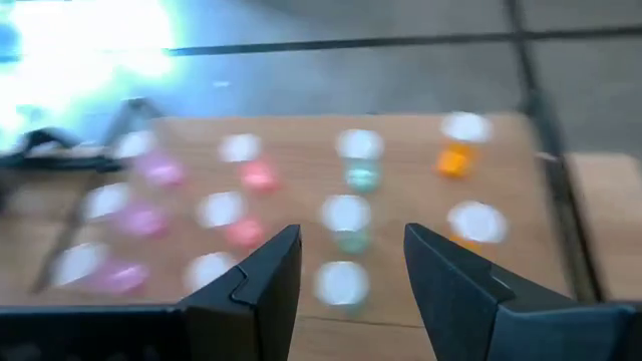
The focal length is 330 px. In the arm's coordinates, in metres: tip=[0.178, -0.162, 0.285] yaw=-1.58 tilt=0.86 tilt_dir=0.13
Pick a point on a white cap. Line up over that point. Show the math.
White cap: at (342, 286)
Where the gripper would land: (375, 302)
Error right in the image ≈ -0.017 m
Error up in the image ≈ 0.001 m
Image right, in the arm's axes = (cos(yaw), sin(yaw)) = (cos(-1.58), sin(-1.58)) = (-0.009, -1.000)
Image up, in the arm's axes = (-sin(yaw), cos(yaw)) = (1.000, -0.009)
Move = error right × image right + error up × image up = -0.017 × (-0.009, -1.000) + 0.001 × (1.000, -0.009) = (0.001, 0.017) m
Target = tip + move = (0.178, -0.162) + (0.001, 0.017) = (0.179, -0.145) m
Length of the move = √(0.001² + 0.017²) = 0.017 m
Lined up already (within 0.02 m)? 0.017 < 0.02, so yes
